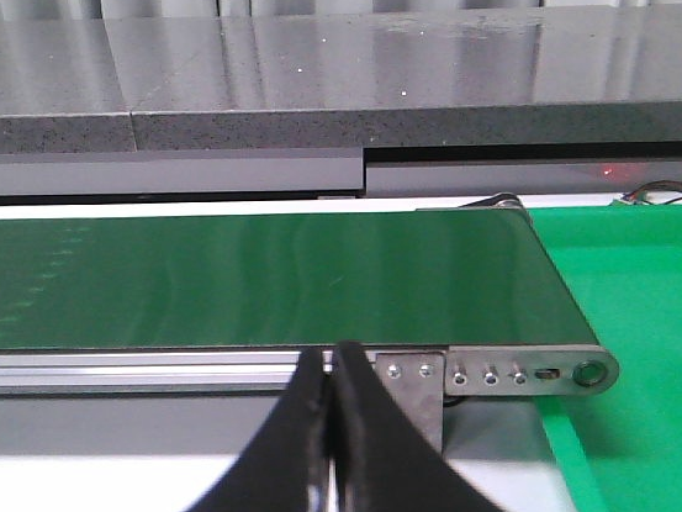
### the camera and the surface at (556, 418) less than 600 millimetres apart?
yes

### Report the depth value at the surface at (344, 231). No need to be exact.
403 millimetres

### Find out if the surface at (460, 172) is farther than 1000 millimetres from the camera
no

### Depth estimate for the surface at (368, 96), please. No need to be exact.
593 millimetres

### Of the surface at (91, 416) and the surface at (156, 338), which has the smaller depth?
the surface at (156, 338)

### Between the surface at (368, 96) and the surface at (391, 480), what's the distance? No need to be exact.
553 millimetres

### Next, the distance between the surface at (556, 418) and the surface at (344, 231). No need to be exact.
170 millimetres

### What's the depth of the surface at (391, 480) in this frame? No need to be exact.
72 millimetres

